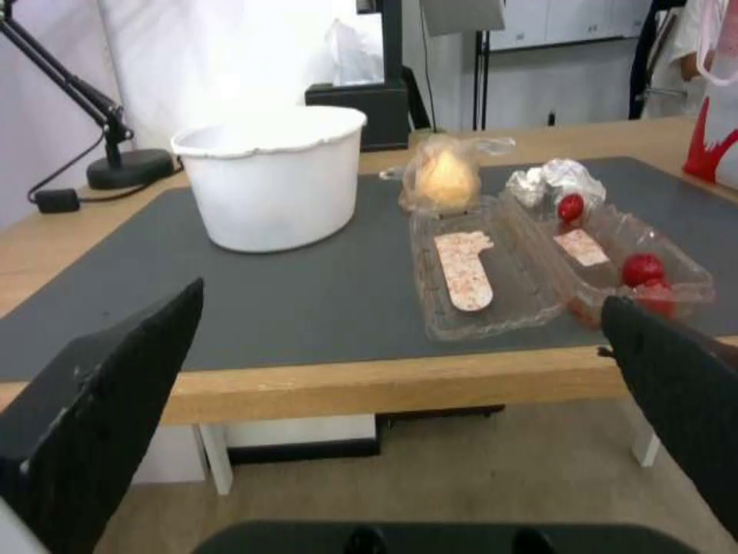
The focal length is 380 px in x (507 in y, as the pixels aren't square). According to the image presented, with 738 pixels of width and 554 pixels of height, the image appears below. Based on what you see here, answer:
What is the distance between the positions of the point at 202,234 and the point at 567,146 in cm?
65.1

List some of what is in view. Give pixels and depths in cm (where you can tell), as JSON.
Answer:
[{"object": "crumpled white tissue", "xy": [565, 178], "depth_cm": 46.2}, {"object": "black tissue box", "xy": [361, 101]}, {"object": "open clear clamshell tray", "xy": [535, 268]}, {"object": "knotted clear bag", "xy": [442, 175]}]

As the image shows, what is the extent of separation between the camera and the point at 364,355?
0.964 feet

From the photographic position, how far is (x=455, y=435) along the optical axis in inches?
49.52

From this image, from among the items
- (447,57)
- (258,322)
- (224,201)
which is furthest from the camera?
(447,57)

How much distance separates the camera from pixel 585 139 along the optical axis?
2.429 ft

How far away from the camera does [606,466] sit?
113.4 cm

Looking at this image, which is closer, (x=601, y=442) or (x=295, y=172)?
(x=295, y=172)

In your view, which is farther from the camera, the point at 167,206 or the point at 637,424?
the point at 637,424

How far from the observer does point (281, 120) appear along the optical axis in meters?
0.57

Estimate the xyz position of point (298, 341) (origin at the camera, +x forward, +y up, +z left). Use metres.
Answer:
(0.312, -0.040, 0.058)

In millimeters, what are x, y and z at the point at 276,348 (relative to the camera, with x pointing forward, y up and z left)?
(305, -44, 75)

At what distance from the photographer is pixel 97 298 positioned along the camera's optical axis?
382 mm

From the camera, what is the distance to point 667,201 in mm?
457

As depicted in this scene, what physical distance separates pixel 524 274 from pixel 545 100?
3.08 metres

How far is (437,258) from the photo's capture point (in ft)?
1.31

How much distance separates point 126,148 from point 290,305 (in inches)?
30.25

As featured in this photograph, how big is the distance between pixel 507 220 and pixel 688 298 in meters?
0.20
